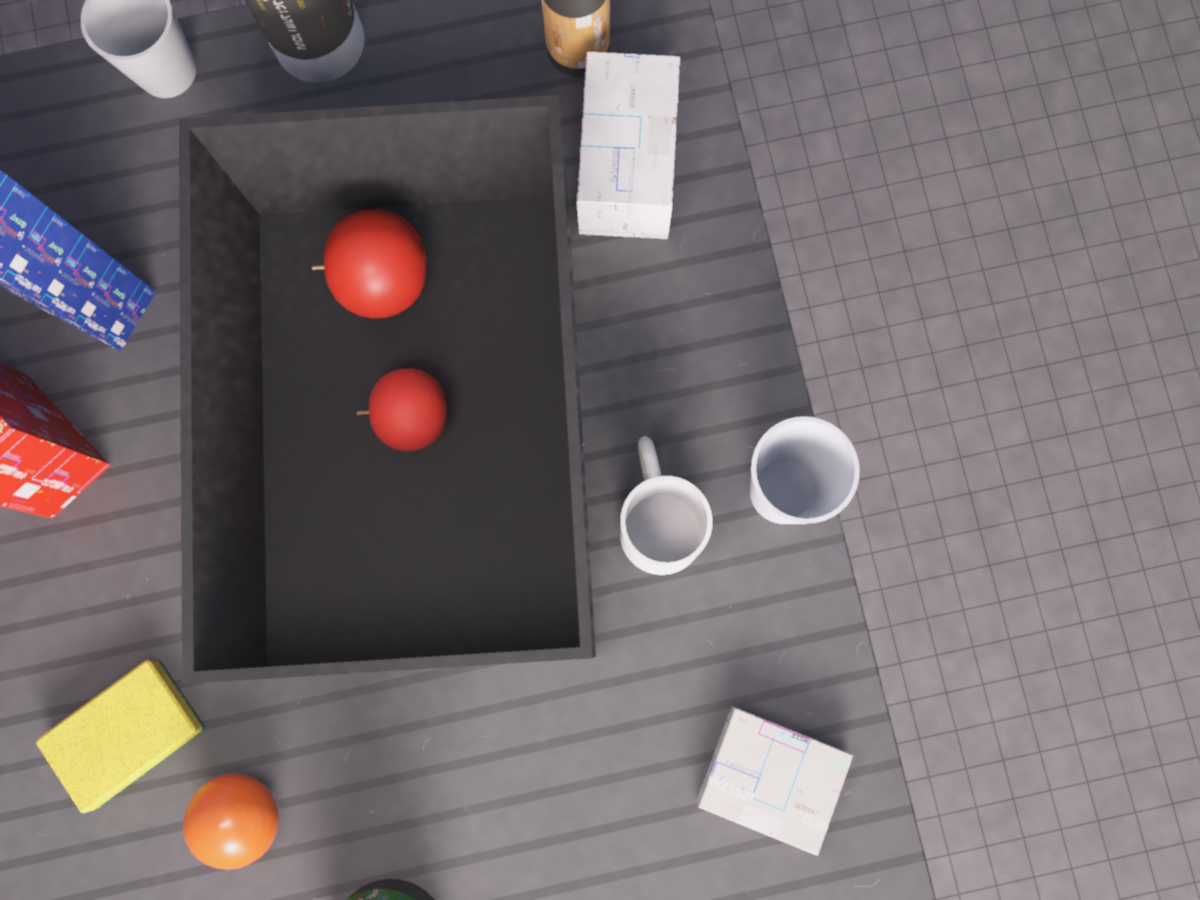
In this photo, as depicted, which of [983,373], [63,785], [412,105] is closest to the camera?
[412,105]

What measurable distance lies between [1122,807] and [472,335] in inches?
48.61

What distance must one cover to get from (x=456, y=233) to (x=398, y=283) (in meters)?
0.098

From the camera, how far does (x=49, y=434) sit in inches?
34.52

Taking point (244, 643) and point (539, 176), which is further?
point (539, 176)

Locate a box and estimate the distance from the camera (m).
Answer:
(628, 145), 0.926 m

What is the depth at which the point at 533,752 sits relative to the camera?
3.033 feet

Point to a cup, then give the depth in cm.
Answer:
(803, 472), 95.3 cm

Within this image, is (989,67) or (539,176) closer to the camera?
(539,176)

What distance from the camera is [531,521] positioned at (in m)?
0.950

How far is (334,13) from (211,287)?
0.810 ft

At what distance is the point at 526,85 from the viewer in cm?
101.2

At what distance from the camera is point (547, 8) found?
925mm

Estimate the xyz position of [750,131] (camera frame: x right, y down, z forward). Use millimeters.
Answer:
(229, -484, 1847)

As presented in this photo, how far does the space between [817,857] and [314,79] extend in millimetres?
739

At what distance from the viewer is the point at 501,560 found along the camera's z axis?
3.102 feet

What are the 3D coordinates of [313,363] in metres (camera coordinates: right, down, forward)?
(-0.229, -0.069, 0.972)

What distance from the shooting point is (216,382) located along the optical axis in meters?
0.852

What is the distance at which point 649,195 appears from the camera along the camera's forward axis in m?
0.919
